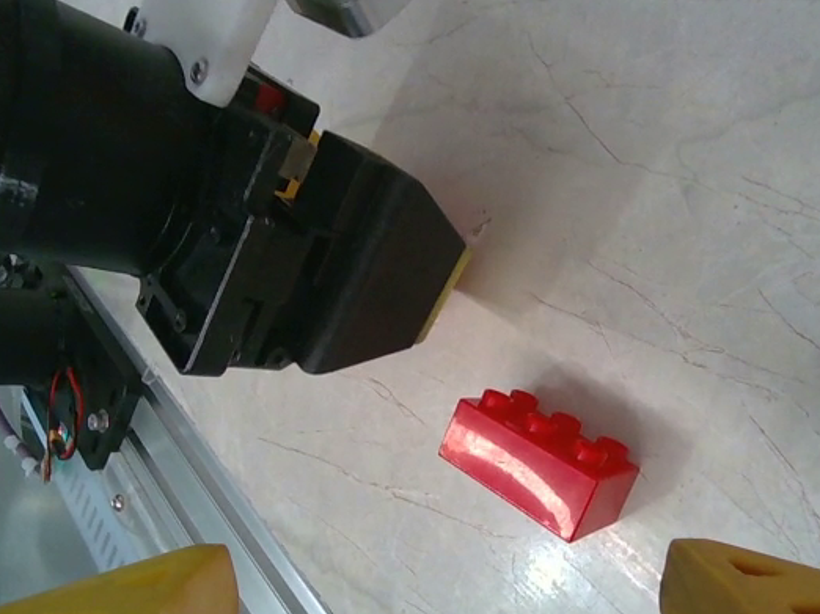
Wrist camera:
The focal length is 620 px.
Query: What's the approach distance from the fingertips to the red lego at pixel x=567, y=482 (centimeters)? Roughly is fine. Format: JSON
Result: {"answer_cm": 6}
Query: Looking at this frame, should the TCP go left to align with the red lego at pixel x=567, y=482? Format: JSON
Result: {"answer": false}
